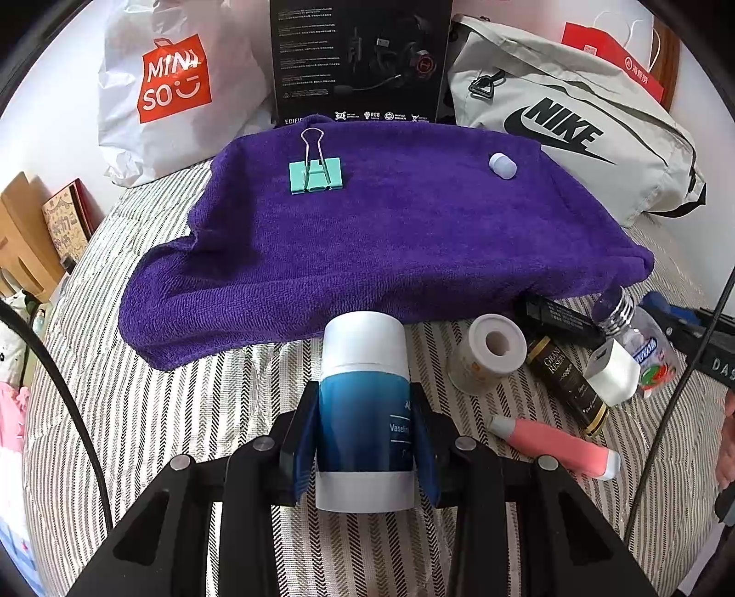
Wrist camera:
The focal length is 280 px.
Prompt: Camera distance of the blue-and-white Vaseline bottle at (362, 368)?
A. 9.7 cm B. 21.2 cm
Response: A

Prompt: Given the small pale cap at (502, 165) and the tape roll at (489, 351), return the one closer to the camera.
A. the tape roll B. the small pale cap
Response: A

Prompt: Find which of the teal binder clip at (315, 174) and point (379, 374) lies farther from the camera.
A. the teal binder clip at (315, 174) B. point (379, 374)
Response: A

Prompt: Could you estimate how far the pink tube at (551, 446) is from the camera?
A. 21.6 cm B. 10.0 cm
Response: B

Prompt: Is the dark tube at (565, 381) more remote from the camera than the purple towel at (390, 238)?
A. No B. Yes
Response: A

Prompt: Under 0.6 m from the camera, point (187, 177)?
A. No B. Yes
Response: B

